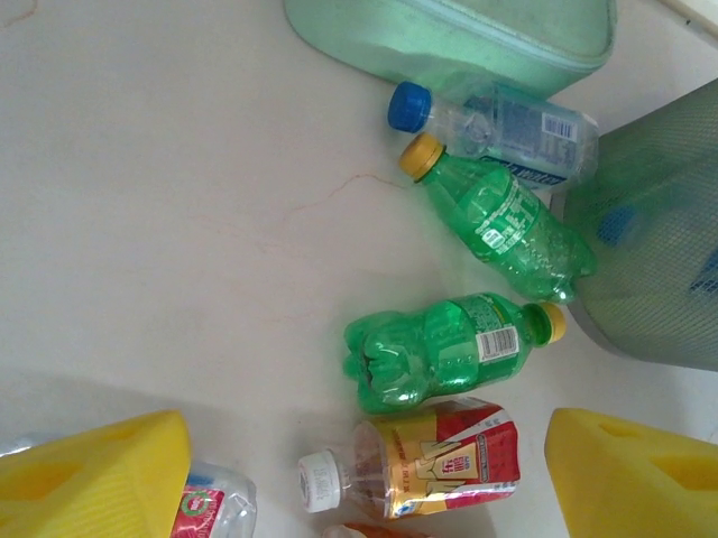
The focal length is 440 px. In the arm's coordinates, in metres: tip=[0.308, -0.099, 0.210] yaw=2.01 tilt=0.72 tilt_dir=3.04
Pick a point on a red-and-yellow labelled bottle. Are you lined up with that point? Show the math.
Red-and-yellow labelled bottle: pixel (449, 461)
Going straight down, the gripper lands at: (237, 372)
Offset right in the picture: about 0.111 m
Offset up in the picture: about -0.051 m
Picture right, in the arm's axes = (cos(yaw), sin(yaw)) = (cos(2.01), sin(2.01)) = (-0.425, 0.905)
Picture up, in the arm's axes = (-sin(yaw), cos(yaw)) = (-0.905, -0.425)
Move = offset right * picture right + offset up * picture up = 0.111 * (-0.425, 0.905) + (-0.051) * (-0.905, -0.425) = (-0.001, 0.122) m
New position = tip + move = (0.308, -0.099) + (-0.001, 0.122) = (0.307, 0.023) m
Distance to move = sqrt((-0.001)^2 + 0.122^2) = 0.122 m
Lined up (within 0.02 m)? 0.122 >= 0.02, so no
